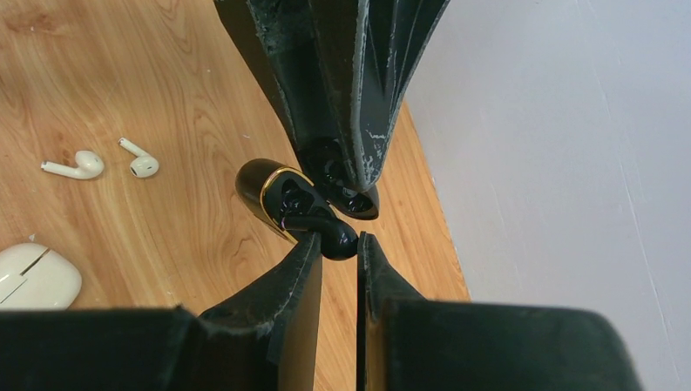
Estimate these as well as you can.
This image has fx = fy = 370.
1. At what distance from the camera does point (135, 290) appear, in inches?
10.1 inches
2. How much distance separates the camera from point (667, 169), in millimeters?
394 millimeters
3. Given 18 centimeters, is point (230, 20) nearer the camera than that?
Yes
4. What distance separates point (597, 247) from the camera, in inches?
18.0 inches
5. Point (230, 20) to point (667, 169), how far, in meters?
0.467 meters
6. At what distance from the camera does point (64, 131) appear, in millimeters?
244 millimeters
